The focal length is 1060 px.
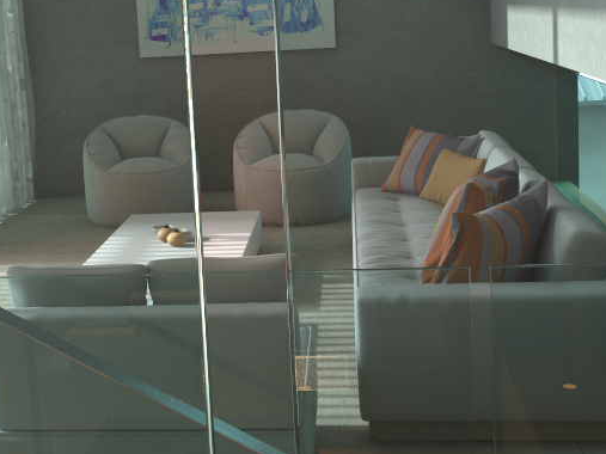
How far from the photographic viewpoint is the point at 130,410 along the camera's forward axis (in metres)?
0.57

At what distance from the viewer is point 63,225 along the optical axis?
55 cm

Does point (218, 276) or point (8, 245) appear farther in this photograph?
point (218, 276)

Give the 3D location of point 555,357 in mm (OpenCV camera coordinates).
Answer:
(126, 65, 553)

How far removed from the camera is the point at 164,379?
564mm

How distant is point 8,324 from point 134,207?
96 millimetres

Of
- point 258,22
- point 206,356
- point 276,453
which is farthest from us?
point 258,22

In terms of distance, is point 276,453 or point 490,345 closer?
point 490,345

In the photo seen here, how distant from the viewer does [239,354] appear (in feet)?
9.18

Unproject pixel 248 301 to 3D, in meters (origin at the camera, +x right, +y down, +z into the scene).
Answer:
(-0.14, 0.19, 2.77)

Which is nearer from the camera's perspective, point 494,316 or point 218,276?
point 494,316

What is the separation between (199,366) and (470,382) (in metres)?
0.14

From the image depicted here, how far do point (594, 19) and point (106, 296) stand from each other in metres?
0.28

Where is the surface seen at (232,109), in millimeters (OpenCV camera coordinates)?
(-622, -1039, 9273)

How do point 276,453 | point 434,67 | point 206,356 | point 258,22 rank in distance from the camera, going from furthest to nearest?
point 258,22 → point 276,453 → point 206,356 → point 434,67

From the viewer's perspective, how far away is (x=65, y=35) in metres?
0.53

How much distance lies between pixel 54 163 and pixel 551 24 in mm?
259

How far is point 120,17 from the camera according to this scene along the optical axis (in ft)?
1.72

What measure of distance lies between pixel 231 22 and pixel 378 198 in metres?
8.75

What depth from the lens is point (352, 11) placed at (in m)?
0.52

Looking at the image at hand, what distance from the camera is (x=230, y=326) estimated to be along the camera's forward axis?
278 centimetres

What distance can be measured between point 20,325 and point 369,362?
0.61 ft

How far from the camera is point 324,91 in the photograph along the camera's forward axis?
1.73 ft
